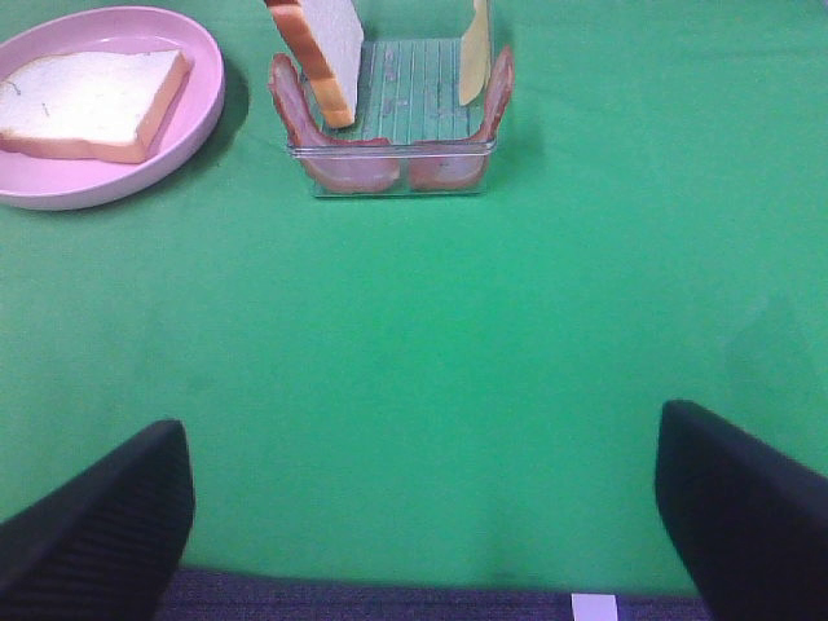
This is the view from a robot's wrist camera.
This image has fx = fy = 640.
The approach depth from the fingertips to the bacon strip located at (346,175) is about 32 centimetres.
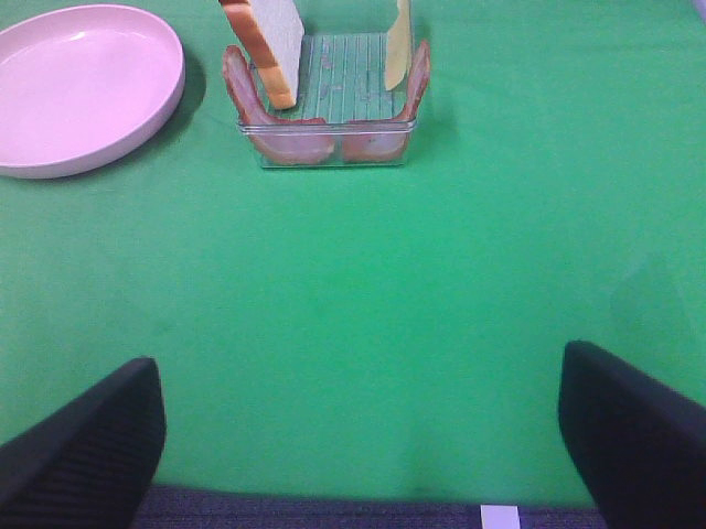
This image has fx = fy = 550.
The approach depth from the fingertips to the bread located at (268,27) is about 36 centimetres.
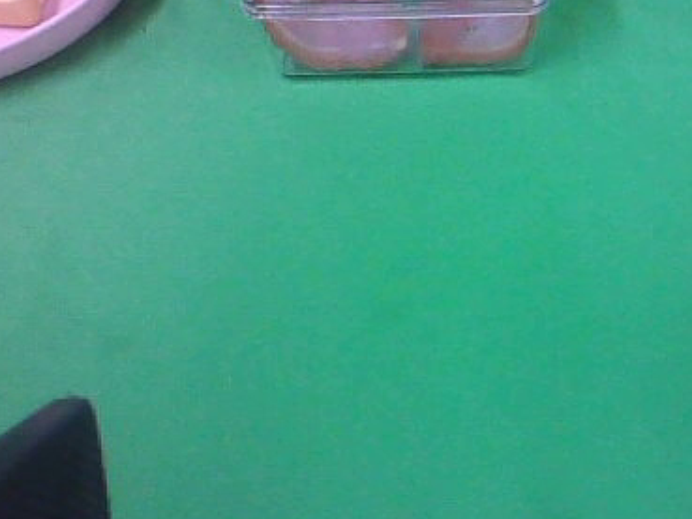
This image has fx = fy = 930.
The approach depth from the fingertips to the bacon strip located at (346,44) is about 32 centimetres.
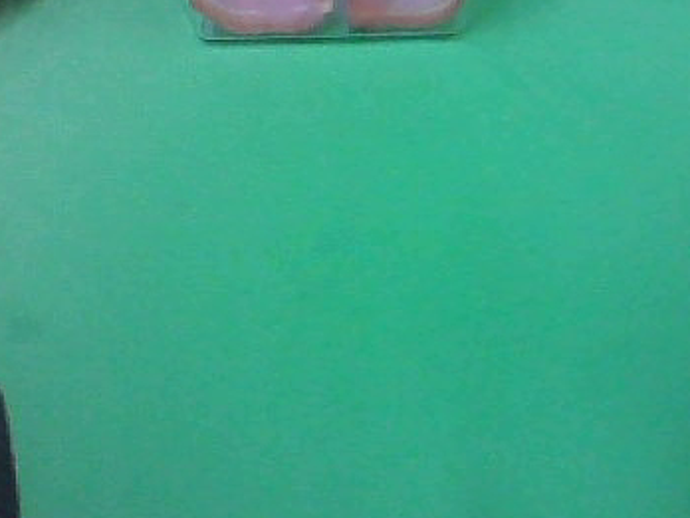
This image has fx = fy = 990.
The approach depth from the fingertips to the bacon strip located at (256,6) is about 32 centimetres.
